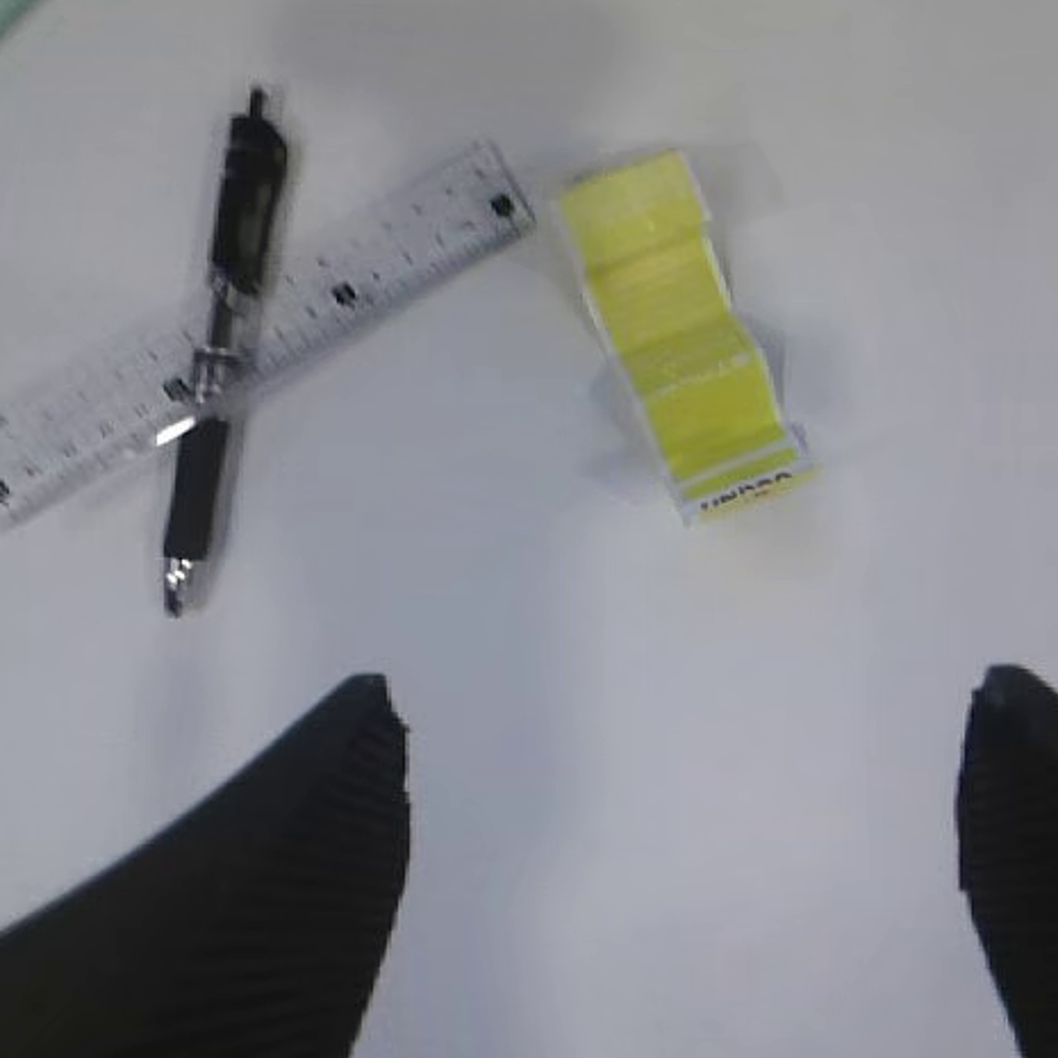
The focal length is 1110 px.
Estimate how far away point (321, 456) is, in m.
0.310
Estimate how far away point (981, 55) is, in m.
0.325
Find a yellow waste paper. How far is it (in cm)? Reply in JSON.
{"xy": [679, 369], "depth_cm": 30.3}
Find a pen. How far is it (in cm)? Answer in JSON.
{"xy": [215, 342], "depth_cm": 30.2}
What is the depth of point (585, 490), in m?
0.311
